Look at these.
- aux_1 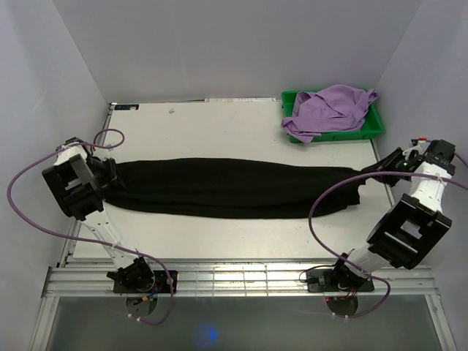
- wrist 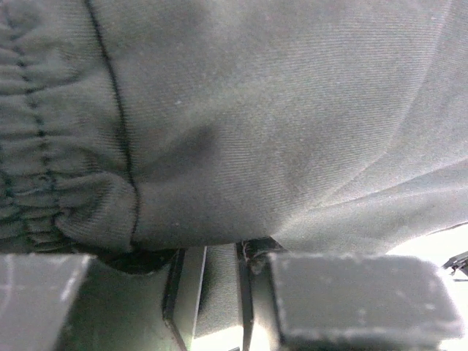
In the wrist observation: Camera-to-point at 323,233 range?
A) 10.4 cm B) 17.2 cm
B
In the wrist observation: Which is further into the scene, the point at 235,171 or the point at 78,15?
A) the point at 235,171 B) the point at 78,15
A
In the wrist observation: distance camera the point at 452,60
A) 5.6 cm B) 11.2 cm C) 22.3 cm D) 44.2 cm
B
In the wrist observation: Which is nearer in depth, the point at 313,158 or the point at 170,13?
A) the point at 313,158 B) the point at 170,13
B
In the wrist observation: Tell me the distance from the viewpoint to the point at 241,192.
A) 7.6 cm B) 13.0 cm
A
